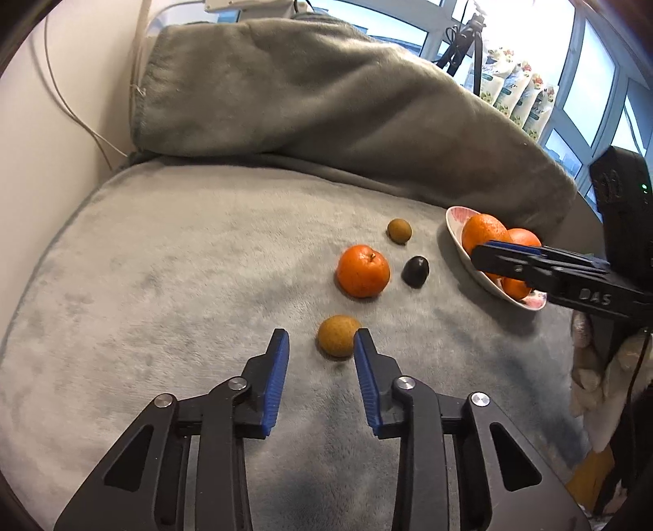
1. Now find how far pixel (478, 233) is from pixel (143, 101). (Unit: mm)
~395 millimetres
2. Which one is more in the foreground, pixel (120, 315) or pixel (478, 233)?
pixel (120, 315)
3. Pixel (145, 280): less than 270 millimetres from camera? (Y/N)
Y
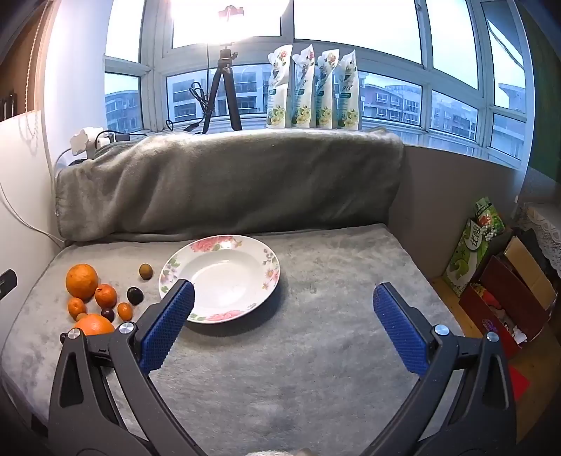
4. Now find how far pixel (322, 353) is from pixel (152, 65). (Unit: mm)
~1328 millimetres
5. Which one is more in the foreground, pixel (107, 302) or pixel (424, 122)?
pixel (107, 302)
6. Pixel (401, 103): less than 2000 millimetres from camera? (Y/N)
Y
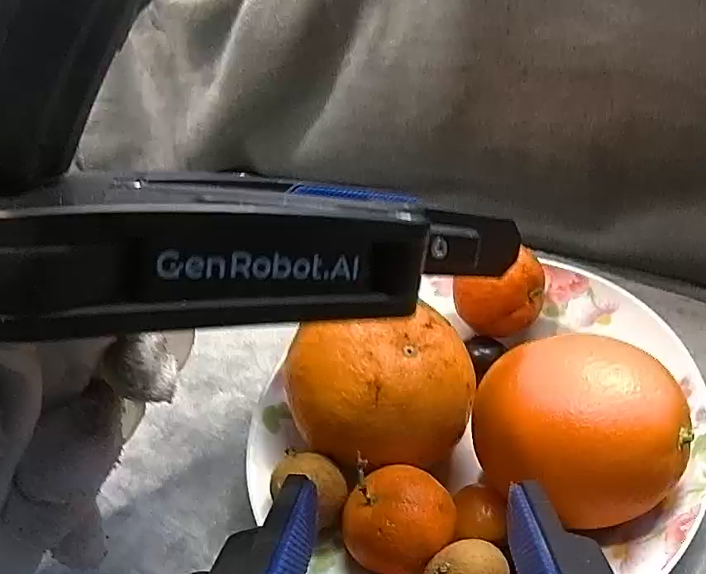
7. Now find how far pixel (176, 492) is from pixel (217, 42). (Unit: mm)
~282 millimetres
8. Which one is more in the foreground, pixel (78, 160) or pixel (217, 42)?
pixel (217, 42)
9. Pixel (674, 570): less than 69 millimetres from camera? (Y/N)
N
